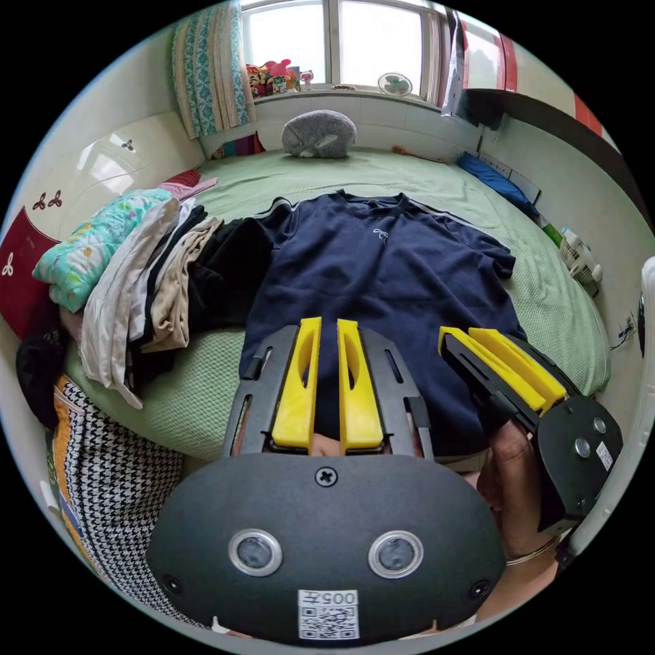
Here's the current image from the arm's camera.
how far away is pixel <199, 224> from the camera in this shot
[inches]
Roughly 14.9in from the viewpoint.
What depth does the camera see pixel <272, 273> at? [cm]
I'd estimate 35.6cm.
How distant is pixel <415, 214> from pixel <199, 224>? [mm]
Around 625mm.
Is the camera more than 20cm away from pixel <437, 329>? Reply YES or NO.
YES.
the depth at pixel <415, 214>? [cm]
Depth: 50.7cm.
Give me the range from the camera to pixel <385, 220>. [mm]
Maybe 486mm.
